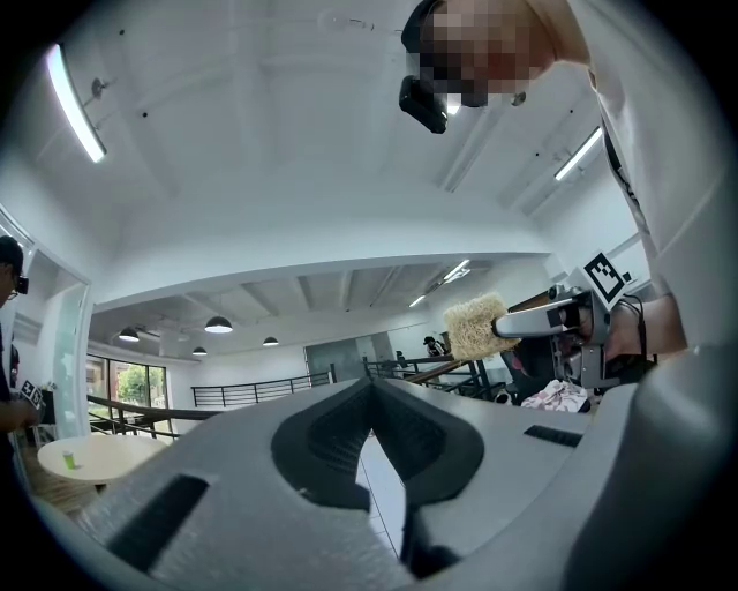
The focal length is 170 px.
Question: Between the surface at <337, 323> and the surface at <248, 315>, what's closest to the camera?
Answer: The surface at <248, 315> is the nearer one.

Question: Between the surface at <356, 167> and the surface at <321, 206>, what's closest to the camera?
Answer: The surface at <321, 206> is the nearer one.

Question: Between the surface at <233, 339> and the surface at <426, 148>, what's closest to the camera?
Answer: The surface at <426, 148> is the nearer one.

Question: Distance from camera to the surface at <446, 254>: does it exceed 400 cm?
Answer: No.

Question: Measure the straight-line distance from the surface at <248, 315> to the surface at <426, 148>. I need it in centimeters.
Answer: Estimated: 636 cm.

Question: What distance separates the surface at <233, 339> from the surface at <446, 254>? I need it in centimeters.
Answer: I'd say 700 cm.

